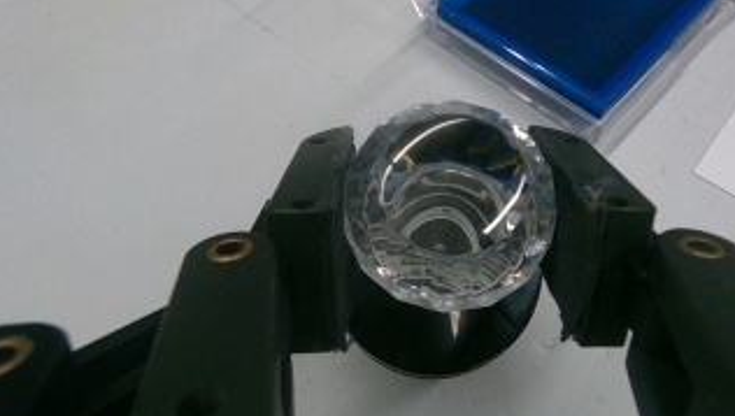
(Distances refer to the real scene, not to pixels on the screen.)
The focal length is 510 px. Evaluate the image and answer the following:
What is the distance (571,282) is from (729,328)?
0.031 meters

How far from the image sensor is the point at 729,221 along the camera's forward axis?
161 millimetres

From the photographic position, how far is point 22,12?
264mm

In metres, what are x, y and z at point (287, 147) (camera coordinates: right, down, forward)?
(-0.031, -0.024, 0.204)

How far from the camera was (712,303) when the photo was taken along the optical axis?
6.2 cm

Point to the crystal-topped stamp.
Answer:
(450, 212)

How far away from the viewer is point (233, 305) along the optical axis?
68mm

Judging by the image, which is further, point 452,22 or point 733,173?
point 452,22

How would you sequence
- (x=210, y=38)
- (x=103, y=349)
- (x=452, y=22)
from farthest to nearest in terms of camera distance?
(x=210, y=38) → (x=452, y=22) → (x=103, y=349)

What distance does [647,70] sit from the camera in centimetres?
17.7

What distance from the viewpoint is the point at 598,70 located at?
178 mm

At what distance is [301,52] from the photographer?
0.739 ft

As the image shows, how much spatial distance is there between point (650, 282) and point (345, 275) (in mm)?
50

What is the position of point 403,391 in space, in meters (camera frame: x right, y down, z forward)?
(0.011, 0.057, 0.156)

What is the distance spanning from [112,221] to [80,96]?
70 mm

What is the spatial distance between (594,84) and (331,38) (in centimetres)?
11.4

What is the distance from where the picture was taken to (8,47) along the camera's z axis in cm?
25.4

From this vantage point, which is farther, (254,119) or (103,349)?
(254,119)
